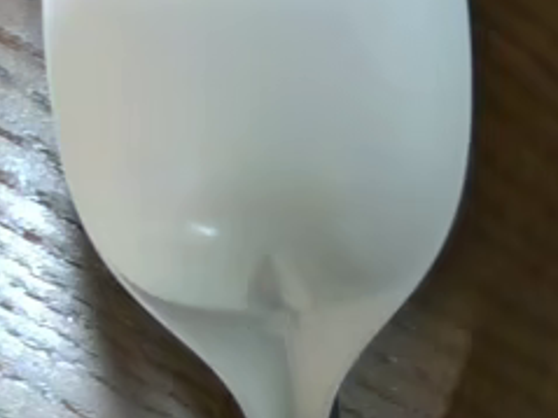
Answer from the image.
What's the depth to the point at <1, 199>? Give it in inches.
3.0 in or so.
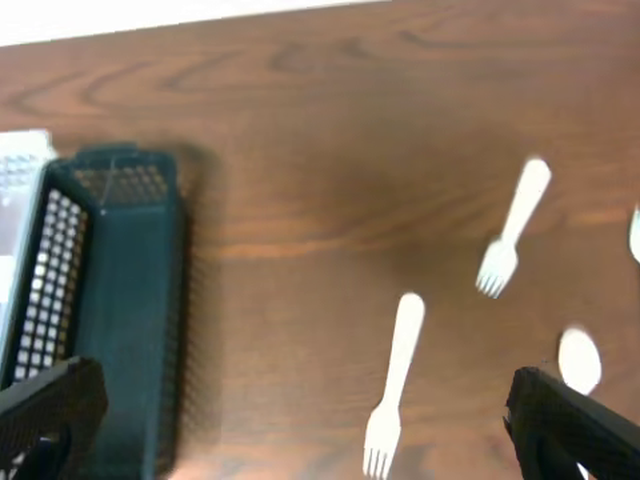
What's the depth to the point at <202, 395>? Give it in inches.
15.3 in or so.
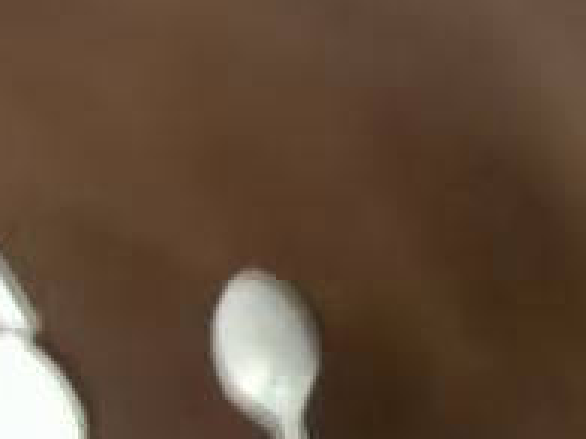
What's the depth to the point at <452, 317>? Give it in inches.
16.3 in or so.
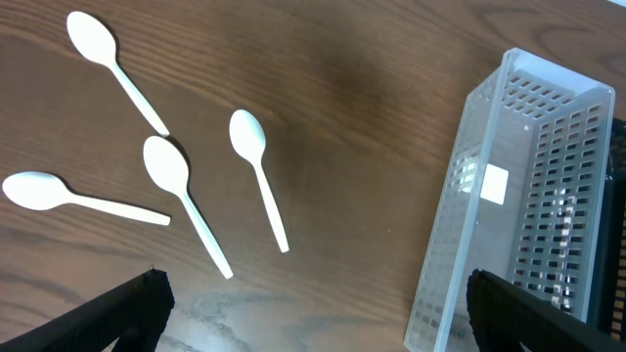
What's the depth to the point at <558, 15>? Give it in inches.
18.2 in or so.
